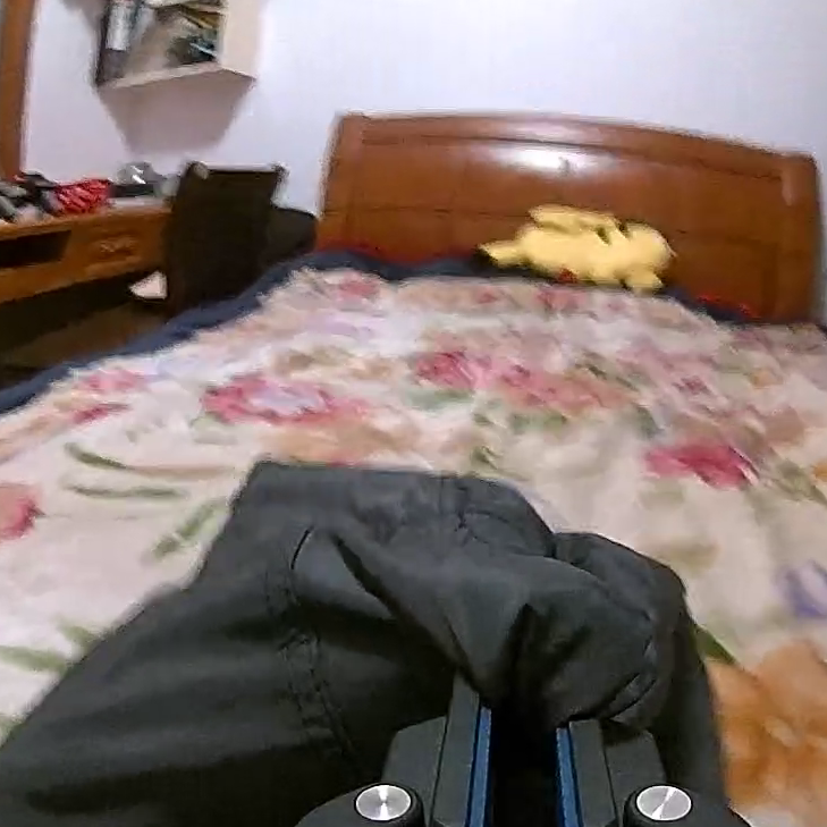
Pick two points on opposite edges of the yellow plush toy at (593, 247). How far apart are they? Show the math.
Actual span ~ 37.9 cm
Edge pixels: (518, 234), (670, 261)
Apparent span = sqrt((670 - 518)**2 + (261 - 234)**2) = 154 px
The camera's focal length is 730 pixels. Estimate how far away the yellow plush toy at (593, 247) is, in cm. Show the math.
Distance = focal length * actual span / apparent span = 730 * 37.9 / 154 = 179.7 cm
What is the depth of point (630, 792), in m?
0.082
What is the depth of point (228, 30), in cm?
174.4
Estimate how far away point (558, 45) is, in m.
1.835
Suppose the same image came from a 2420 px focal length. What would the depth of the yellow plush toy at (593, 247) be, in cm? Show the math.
Distance = focal length * actual span / apparent span = 2420 * 37.9 / 154 = 595.6 cm
